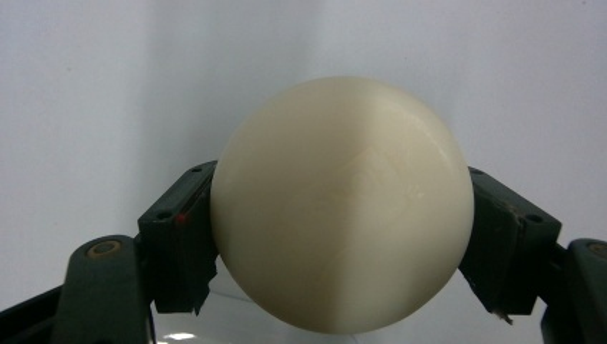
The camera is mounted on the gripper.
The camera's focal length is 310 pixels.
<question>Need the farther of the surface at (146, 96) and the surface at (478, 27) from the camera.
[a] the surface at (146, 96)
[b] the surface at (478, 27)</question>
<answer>[a] the surface at (146, 96)</answer>
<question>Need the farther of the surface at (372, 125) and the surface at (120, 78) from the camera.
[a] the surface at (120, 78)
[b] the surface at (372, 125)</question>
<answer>[a] the surface at (120, 78)</answer>
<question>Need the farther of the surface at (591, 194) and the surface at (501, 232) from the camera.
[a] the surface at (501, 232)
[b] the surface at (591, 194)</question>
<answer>[b] the surface at (591, 194)</answer>
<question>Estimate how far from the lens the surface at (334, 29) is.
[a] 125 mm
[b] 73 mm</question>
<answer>[a] 125 mm</answer>
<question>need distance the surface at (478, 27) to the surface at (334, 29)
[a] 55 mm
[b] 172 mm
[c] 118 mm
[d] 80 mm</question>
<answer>[a] 55 mm</answer>
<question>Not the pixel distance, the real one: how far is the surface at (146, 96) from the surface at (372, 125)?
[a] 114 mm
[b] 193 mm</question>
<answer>[a] 114 mm</answer>
